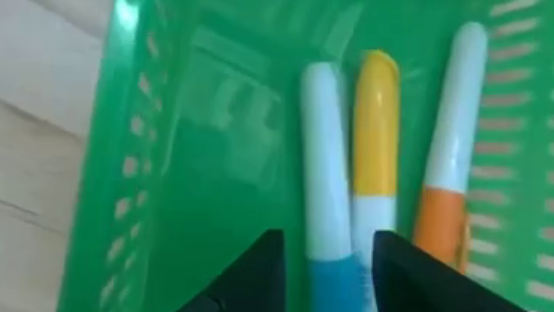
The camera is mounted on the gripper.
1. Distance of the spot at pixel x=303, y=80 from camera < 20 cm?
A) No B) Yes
B
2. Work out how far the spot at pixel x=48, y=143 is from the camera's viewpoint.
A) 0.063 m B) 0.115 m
B
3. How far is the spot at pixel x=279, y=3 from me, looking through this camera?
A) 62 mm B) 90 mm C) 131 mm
C
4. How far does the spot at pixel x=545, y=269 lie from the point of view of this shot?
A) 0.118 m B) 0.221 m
A
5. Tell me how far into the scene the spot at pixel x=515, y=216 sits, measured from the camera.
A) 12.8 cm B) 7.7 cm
A
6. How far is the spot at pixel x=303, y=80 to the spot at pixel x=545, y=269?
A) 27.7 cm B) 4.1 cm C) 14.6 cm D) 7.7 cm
D
